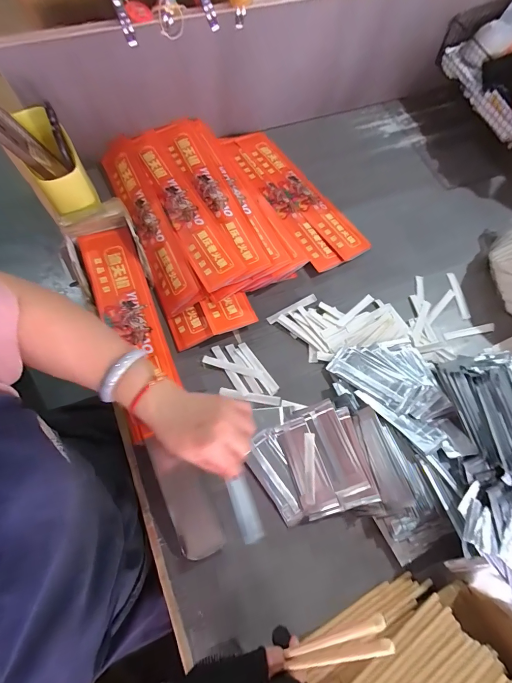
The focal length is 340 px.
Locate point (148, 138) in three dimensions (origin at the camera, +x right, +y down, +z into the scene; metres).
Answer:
(-0.194, -0.367, 0.640)

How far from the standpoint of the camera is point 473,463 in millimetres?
418

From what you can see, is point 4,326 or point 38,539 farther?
point 4,326

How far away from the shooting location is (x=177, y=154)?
2.033ft

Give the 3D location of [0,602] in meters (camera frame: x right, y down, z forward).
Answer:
(-0.154, 0.158, 0.206)

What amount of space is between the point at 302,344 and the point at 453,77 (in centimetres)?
64.3

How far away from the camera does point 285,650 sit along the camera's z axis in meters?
0.31

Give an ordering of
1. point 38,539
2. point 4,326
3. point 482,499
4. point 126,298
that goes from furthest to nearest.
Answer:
1. point 126,298
2. point 482,499
3. point 4,326
4. point 38,539

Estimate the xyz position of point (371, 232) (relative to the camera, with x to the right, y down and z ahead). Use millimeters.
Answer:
(229, -214, 675)

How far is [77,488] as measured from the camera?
301mm

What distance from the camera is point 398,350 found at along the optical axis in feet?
1.71

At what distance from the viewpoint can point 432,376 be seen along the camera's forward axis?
1.626 ft

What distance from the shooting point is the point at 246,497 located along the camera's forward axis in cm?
40.2

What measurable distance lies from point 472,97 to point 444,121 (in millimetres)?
68

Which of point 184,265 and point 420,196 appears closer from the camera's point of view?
point 184,265

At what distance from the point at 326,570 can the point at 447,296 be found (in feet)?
1.55

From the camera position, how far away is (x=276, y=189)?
25.66 inches

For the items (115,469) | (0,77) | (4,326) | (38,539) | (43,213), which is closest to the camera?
(38,539)

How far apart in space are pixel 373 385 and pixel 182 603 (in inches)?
14.75

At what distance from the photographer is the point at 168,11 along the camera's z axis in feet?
1.65

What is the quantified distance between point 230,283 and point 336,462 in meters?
0.30

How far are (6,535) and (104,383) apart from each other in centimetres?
16.6

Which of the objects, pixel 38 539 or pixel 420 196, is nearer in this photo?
pixel 38 539
